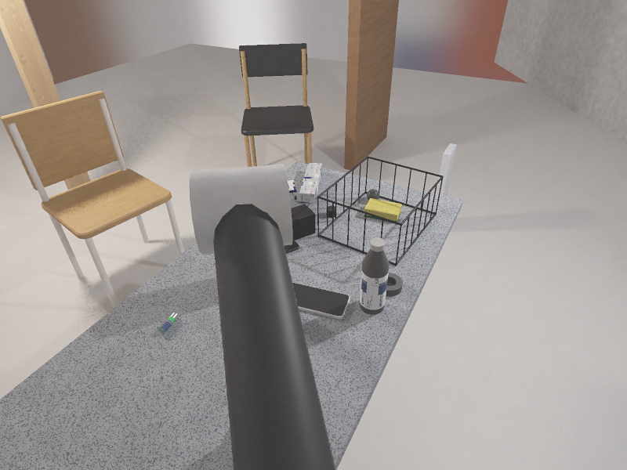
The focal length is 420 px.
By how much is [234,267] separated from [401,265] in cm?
81.7

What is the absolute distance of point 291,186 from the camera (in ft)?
4.118

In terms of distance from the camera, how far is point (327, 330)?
35.30 inches

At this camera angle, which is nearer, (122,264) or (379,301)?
(379,301)

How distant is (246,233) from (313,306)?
25.58 inches

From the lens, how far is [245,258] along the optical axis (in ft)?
0.977

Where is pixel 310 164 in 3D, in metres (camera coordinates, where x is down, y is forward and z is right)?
(-0.244, 1.447, -0.009)

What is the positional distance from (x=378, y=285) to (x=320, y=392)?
0.246m

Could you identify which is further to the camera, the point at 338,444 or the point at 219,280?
the point at 338,444

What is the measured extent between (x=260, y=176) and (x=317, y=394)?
175 millimetres

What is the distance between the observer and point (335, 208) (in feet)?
4.055

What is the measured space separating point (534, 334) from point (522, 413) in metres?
0.415

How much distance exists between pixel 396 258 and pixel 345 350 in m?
0.297

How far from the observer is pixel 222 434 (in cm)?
71.6

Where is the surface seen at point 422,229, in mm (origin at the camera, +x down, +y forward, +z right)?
(-14, 1173, 304)

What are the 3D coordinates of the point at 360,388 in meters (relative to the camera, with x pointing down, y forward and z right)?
(0.285, 0.783, 0.088)

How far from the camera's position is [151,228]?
8.250ft

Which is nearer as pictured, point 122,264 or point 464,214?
point 122,264

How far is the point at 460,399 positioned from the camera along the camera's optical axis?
1579mm

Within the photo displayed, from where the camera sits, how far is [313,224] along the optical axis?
1.159 meters

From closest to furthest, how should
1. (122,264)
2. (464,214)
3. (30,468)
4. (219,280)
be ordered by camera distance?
(219,280)
(30,468)
(122,264)
(464,214)

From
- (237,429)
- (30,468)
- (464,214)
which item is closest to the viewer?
(237,429)

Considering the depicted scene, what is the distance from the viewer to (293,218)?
3.687 ft
